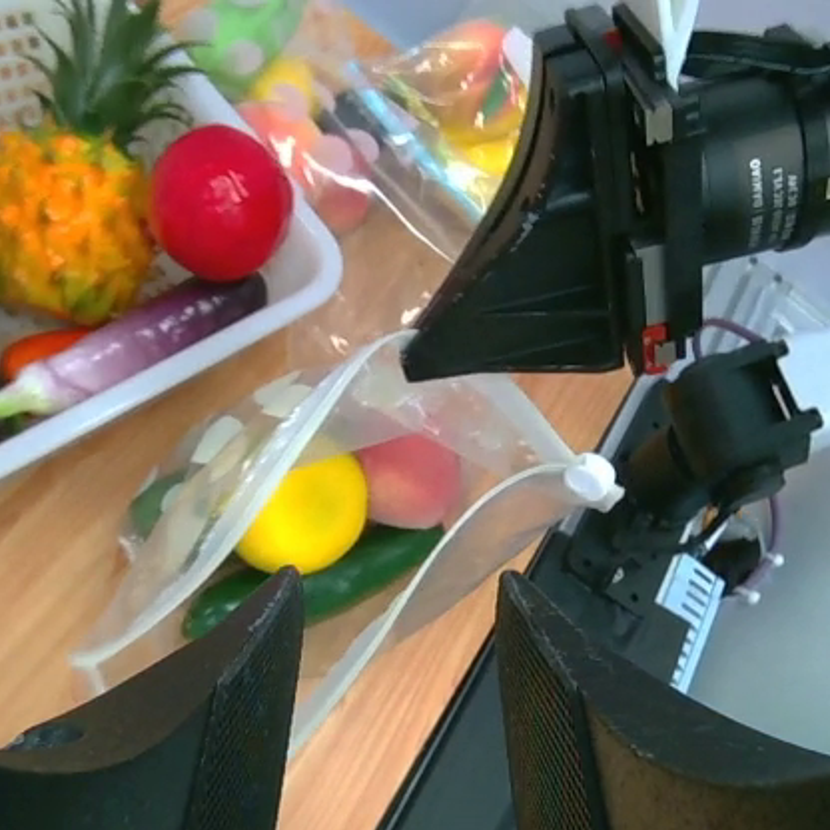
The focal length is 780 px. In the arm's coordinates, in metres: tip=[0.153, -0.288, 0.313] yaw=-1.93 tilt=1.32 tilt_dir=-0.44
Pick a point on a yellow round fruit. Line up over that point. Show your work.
Yellow round fruit: at (308, 523)
Going straight down, the gripper lands at: (226, 760)
Error right in the picture: about 0.018 m
Error up in the picture: about 0.099 m
Picture right, in the arm's axes = (cos(yaw), sin(yaw)) = (cos(-1.93), sin(-1.93)) = (-0.352, -0.936)
Picture up, in the arm's axes = (-sin(yaw), cos(yaw)) = (0.936, -0.352)
Move = error right * picture right + error up * picture up = 0.018 * (-0.352, -0.936) + 0.099 * (0.936, -0.352) = (0.086, -0.052) m
New position = tip + move = (0.153, -0.288) + (0.086, -0.052) = (0.239, -0.340) m
Distance to move = sqrt(0.086^2 + (-0.052)^2) = 0.100 m
Lined up before the move (within 0.02 m)? 0.100 >= 0.02, so no
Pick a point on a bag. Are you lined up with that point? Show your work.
Bag: at (398, 489)
Going straight down, the gripper lands at: (226, 760)
Error right in the picture: about 0.068 m
Error up in the picture: about 0.134 m
Picture right, in the arm's axes = (cos(yaw), sin(yaw)) = (cos(-1.93), sin(-1.93)) = (-0.352, -0.936)
Picture up, in the arm's axes = (-sin(yaw), cos(yaw)) = (0.936, -0.352)
Move = error right * picture right + error up * picture up = 0.068 * (-0.352, -0.936) + 0.134 * (0.936, -0.352) = (0.101, -0.111) m
New position = tip + move = (0.153, -0.288) + (0.101, -0.111) = (0.254, -0.399) m
Distance to move = sqrt(0.101^2 + (-0.111)^2) = 0.150 m
Lined up (within 0.02 m)? 0.150 >= 0.02, so no
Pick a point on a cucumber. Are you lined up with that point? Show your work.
Cucumber: at (384, 553)
Going straight down, the gripper lands at: (226, 760)
Error right in the picture: about 0.070 m
Error up in the picture: about 0.109 m
Picture right, in the arm's axes = (cos(yaw), sin(yaw)) = (cos(-1.93), sin(-1.93)) = (-0.352, -0.936)
Picture up, in the arm's axes = (-sin(yaw), cos(yaw)) = (0.936, -0.352)
Move = error right * picture right + error up * picture up = 0.070 * (-0.352, -0.936) + 0.109 * (0.936, -0.352) = (0.077, -0.104) m
New position = tip + move = (0.153, -0.288) + (0.077, -0.104) = (0.230, -0.392) m
Distance to move = sqrt(0.077^2 + (-0.104)^2) = 0.129 m
Lined up (within 0.02 m)? 0.129 >= 0.02, so no
